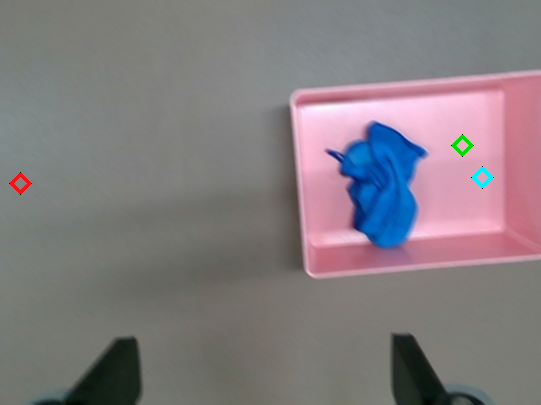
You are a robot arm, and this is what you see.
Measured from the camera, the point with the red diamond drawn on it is 66.6 centimetres away.
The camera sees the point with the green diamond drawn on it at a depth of 61.2 centimetres.
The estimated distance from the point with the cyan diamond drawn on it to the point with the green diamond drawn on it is 5.8 centimetres.
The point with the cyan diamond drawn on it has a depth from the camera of 61.9 centimetres.
